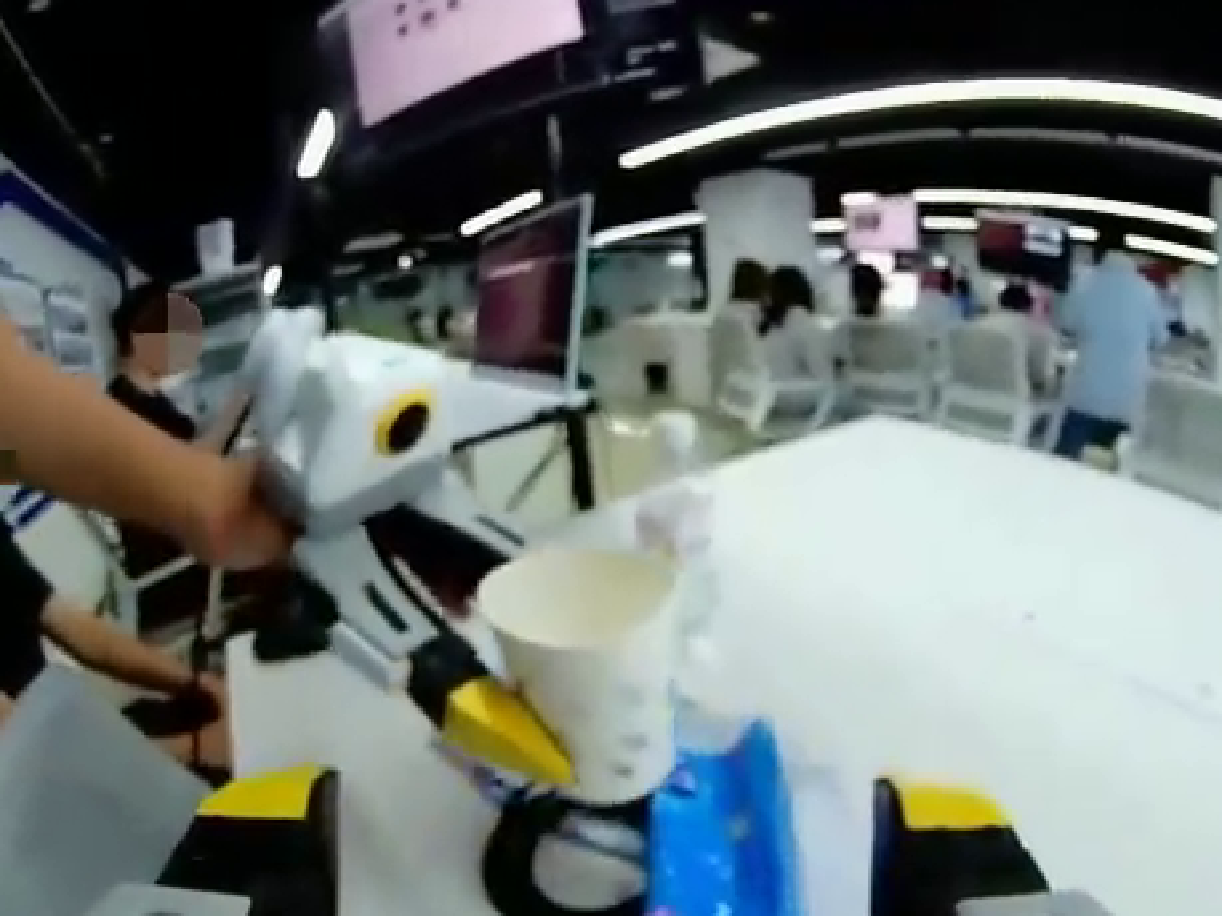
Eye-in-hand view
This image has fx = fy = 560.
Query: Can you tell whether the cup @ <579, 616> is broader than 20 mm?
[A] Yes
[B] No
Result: A
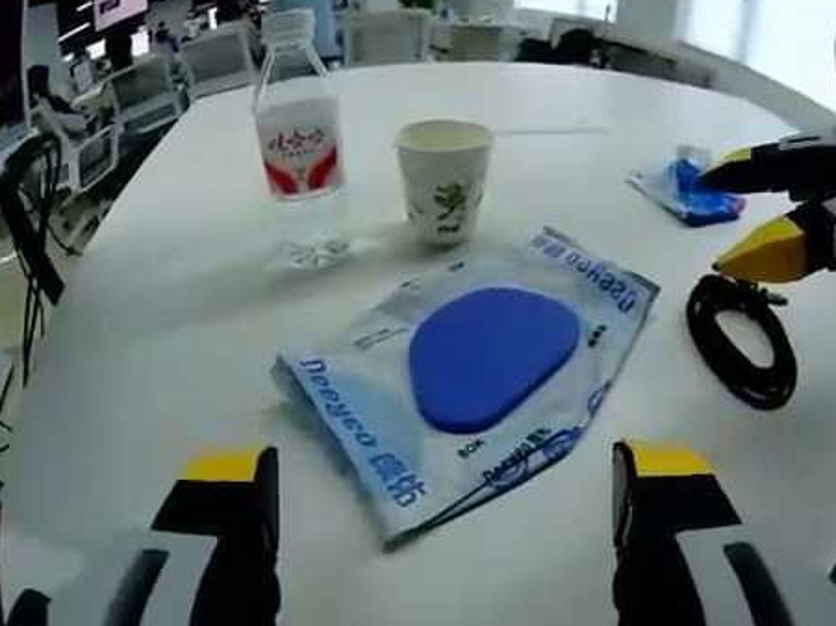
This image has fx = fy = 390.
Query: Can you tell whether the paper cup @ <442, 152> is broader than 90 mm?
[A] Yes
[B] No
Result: B
